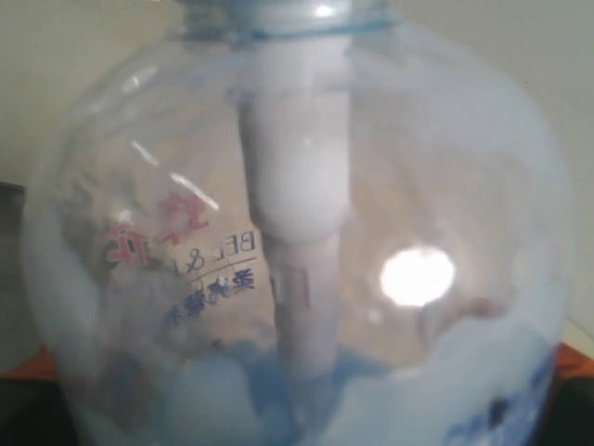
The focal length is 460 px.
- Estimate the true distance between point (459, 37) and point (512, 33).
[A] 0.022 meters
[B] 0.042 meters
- [B] 0.042 meters
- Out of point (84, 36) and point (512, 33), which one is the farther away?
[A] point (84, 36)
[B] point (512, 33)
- [A] point (84, 36)
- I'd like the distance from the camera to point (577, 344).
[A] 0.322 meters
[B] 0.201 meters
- [A] 0.322 meters
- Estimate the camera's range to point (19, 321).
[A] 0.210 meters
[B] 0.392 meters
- [A] 0.210 meters
